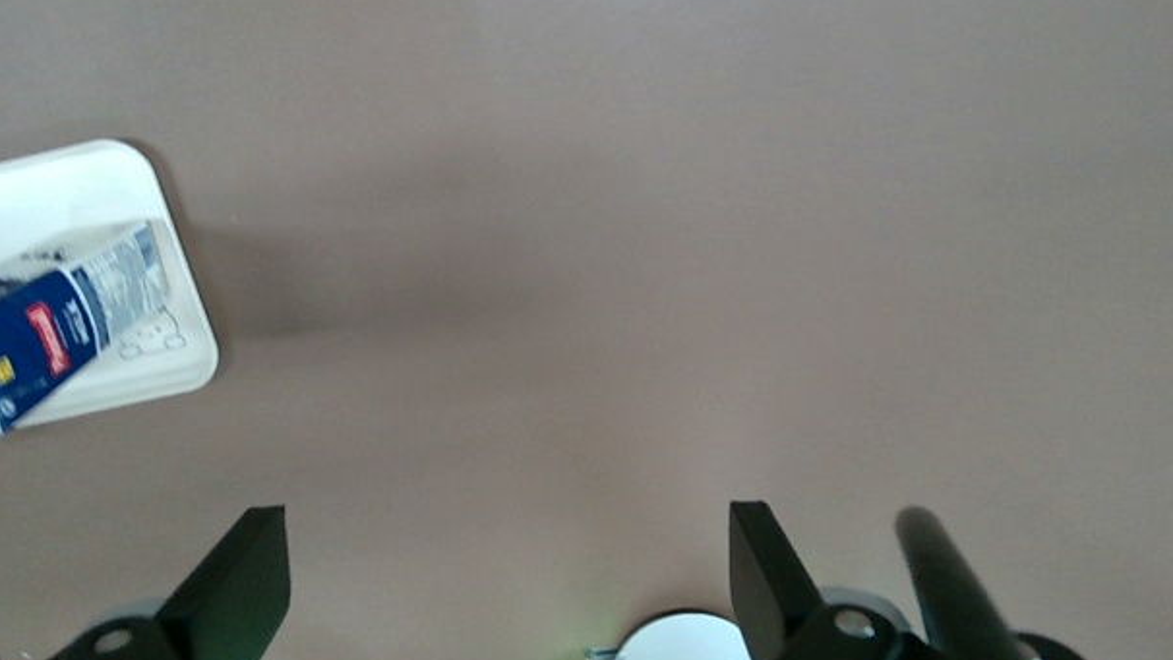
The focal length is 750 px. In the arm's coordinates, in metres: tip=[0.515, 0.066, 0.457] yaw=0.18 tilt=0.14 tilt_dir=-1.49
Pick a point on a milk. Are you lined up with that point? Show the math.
Milk: pixel (31, 339)
Spot straight below the gripper: (546, 172)
Gap right in the picture ≈ -0.323 m
Gap up in the picture ≈ -0.074 m
Picture right, in the arm's axes = (cos(yaw), sin(yaw)) = (cos(0.18), sin(0.18)) = (0.984, 0.179)
Picture up, in the arm's axes = (-sin(yaw), cos(yaw)) = (-0.179, 0.984)
Move = gap right × picture right + gap up × picture up = -0.323 × (0.984, 0.179) + (-0.074) × (-0.179, 0.984) = (-0.305, -0.131) m
Goal = tip + move = (0.515, 0.066) + (-0.305, -0.131) = (0.210, -0.065) m
Distance to move = √((-0.305)² + (-0.131)²) = 0.332 m
Lined up (within 0.02 m)? 0.332 ≥ 0.02, so no
